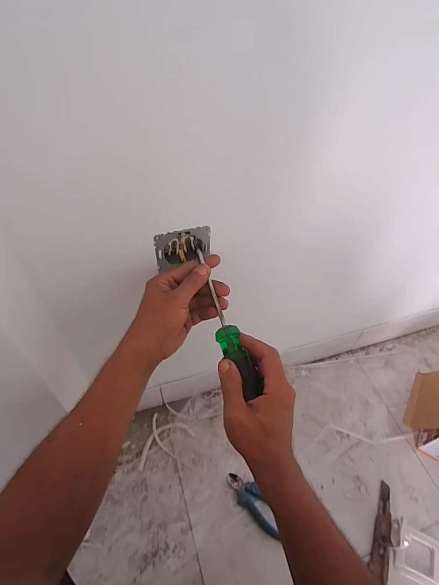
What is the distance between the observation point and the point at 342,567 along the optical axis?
30.1 cm

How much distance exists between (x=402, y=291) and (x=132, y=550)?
0.785m

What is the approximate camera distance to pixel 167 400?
2.578ft

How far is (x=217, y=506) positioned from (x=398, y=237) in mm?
689

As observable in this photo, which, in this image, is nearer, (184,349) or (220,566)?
(220,566)

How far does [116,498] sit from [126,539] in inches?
2.81

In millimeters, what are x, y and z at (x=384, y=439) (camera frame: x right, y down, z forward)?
(367, 327, 763)

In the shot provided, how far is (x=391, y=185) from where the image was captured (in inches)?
29.17

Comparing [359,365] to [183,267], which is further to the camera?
[359,365]

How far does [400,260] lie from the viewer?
79.3 centimetres

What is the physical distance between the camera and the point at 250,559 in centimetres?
61.7

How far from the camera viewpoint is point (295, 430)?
77.6 centimetres

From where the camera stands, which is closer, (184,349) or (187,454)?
(187,454)

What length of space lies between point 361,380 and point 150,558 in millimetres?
593

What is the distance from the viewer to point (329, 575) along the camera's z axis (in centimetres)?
30.2

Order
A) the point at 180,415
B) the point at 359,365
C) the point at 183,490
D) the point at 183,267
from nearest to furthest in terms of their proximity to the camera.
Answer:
the point at 183,267
the point at 183,490
the point at 180,415
the point at 359,365

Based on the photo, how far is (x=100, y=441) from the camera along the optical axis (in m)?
0.336

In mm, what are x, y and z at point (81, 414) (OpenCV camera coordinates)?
(-137, 121, 338)

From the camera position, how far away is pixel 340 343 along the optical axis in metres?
0.853

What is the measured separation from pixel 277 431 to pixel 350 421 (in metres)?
0.535

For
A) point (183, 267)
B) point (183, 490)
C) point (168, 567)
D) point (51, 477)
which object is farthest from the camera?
point (183, 490)

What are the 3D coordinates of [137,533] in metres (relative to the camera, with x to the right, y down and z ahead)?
(-0.152, 0.448, 0.635)

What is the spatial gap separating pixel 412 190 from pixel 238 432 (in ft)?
2.194
